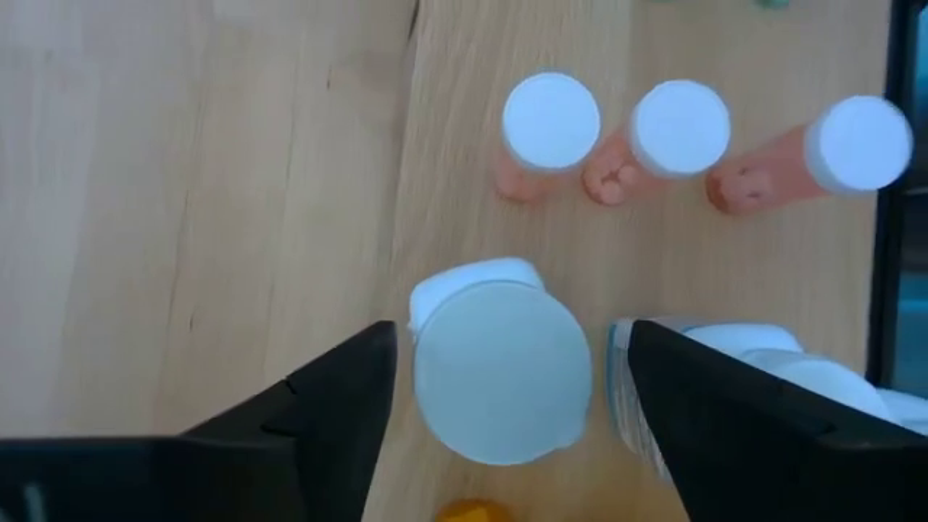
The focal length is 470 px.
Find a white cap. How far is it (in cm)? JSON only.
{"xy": [548, 110], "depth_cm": 12.7}
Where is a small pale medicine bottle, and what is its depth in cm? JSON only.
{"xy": [669, 145], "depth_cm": 12.7}
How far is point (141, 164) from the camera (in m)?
0.224
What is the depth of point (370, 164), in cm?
23.0
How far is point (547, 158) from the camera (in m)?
0.126
